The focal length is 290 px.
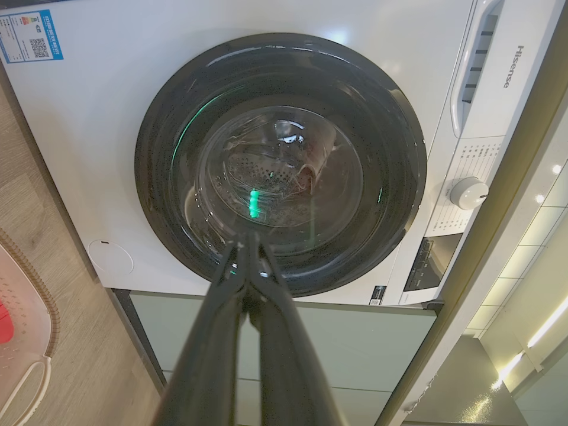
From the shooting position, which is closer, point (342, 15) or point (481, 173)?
point (342, 15)

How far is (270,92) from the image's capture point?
416 millimetres

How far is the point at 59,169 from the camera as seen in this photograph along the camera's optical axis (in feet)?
1.691

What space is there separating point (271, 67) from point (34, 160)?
499 millimetres

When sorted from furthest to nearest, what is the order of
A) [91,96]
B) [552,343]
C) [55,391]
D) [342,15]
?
[552,343] → [55,391] → [91,96] → [342,15]

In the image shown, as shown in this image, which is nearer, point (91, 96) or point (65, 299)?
point (91, 96)

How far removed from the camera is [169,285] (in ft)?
2.244

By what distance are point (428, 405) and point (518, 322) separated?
0.535 metres

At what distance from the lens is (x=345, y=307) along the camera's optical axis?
0.721 metres

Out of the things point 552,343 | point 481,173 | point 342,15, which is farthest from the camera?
point 552,343

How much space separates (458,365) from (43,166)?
1808 millimetres

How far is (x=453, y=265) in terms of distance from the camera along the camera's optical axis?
0.692 meters

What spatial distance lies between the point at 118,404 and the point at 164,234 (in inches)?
27.29

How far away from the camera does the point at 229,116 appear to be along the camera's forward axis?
447 mm

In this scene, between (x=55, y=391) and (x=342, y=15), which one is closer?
(x=342, y=15)

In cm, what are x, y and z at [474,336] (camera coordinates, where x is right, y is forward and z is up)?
(97.4, 157.0, -63.7)

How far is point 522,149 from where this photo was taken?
51.2 centimetres

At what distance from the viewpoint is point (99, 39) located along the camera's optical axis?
1.267 feet

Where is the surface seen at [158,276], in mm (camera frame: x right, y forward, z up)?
(-298, 668, -152)

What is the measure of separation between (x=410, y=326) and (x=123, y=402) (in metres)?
0.897

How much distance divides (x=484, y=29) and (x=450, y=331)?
0.679 meters

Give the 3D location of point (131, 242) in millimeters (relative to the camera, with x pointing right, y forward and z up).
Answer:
(-335, 607, -65)

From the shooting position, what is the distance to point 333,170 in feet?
1.665
